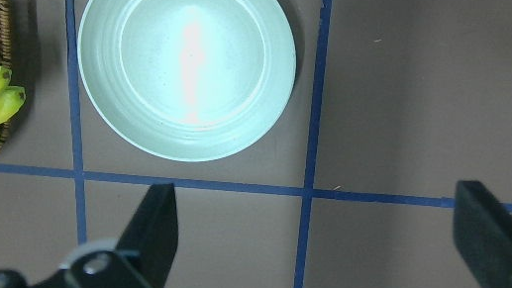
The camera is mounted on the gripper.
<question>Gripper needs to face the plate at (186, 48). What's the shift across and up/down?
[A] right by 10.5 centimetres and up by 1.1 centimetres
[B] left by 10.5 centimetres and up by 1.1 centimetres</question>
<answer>B</answer>
